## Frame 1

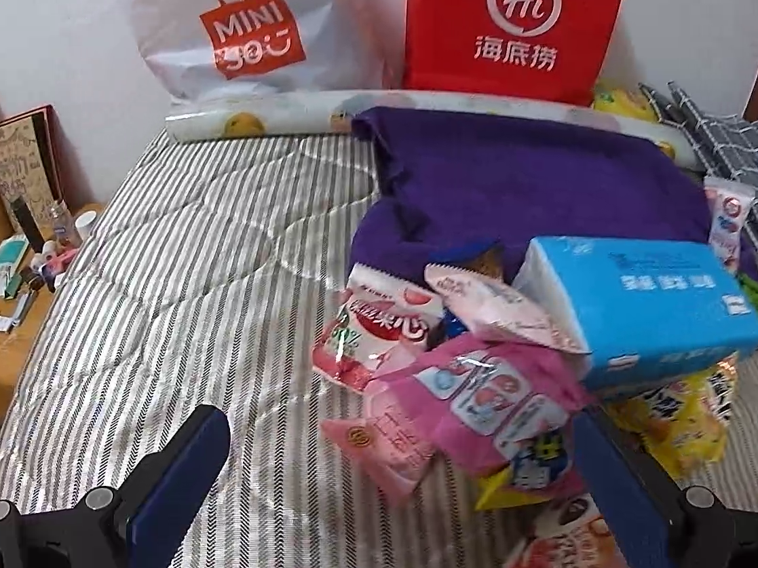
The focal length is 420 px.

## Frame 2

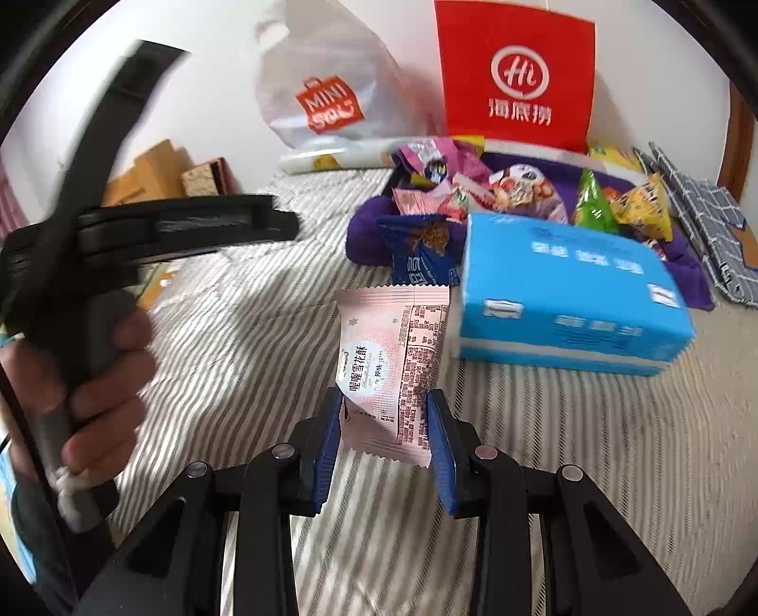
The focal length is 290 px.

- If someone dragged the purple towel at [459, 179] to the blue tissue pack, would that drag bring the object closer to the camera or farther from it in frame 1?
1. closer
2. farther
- 1
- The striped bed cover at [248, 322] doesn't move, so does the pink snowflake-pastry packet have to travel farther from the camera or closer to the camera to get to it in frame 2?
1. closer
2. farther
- 2
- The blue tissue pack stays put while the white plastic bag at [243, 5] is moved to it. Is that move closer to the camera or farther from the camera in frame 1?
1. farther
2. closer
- 2
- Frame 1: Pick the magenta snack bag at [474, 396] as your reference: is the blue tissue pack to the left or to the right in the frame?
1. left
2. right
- 2
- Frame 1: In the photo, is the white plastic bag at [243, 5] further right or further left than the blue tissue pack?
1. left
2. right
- 1
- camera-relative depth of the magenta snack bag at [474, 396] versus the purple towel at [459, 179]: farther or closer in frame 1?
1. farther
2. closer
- 2
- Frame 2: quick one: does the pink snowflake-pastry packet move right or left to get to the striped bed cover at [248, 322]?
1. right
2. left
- 2
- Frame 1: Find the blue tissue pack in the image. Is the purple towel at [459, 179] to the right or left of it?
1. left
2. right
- 1
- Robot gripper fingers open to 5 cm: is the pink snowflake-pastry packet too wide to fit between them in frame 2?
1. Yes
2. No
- 2
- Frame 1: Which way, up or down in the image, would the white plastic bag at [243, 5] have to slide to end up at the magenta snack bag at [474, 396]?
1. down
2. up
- 1
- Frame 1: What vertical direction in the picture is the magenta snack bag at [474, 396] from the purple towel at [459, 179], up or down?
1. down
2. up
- 1
